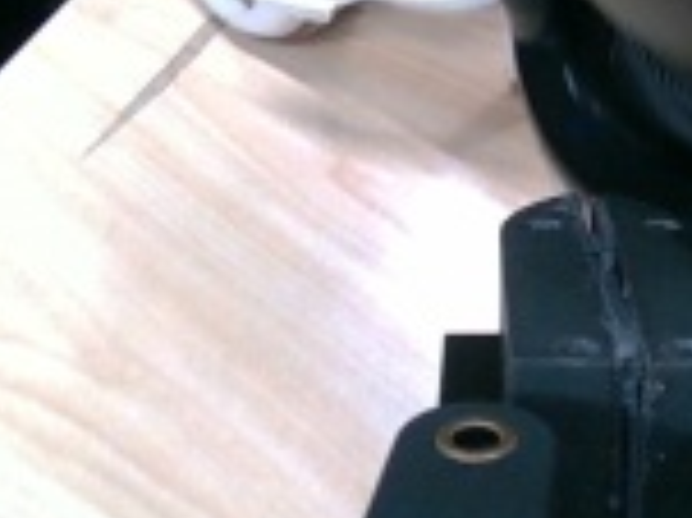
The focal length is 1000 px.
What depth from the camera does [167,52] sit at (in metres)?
0.38

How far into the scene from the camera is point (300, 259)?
0.31m

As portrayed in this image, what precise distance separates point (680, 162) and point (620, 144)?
0.01m

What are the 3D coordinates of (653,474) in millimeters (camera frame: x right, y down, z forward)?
(25, 18, 80)

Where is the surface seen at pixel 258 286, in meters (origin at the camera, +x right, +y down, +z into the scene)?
(-0.025, 0.008, 0.309)

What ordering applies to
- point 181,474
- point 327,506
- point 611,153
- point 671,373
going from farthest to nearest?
point 181,474, point 327,506, point 611,153, point 671,373

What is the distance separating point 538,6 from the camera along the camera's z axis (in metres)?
0.16

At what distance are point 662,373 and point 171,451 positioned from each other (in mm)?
233

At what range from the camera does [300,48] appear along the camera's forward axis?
0.35 meters

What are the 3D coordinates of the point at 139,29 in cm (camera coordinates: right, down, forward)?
(-7.6, -8.7, 39.0)

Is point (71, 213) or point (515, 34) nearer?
point (515, 34)

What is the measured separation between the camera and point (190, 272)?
1.060ft

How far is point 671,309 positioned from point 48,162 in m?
0.32

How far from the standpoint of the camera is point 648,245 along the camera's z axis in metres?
0.10

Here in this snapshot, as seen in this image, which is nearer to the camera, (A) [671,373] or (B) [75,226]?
(A) [671,373]

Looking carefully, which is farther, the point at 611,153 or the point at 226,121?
the point at 226,121

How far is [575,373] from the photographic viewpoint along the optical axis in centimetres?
8.0

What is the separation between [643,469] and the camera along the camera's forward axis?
8.0 centimetres

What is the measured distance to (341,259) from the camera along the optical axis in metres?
0.30

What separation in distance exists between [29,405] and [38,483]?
27 mm

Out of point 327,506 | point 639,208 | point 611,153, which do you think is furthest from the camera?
point 327,506

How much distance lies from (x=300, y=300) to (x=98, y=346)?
0.224 ft

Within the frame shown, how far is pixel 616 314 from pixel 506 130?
216mm
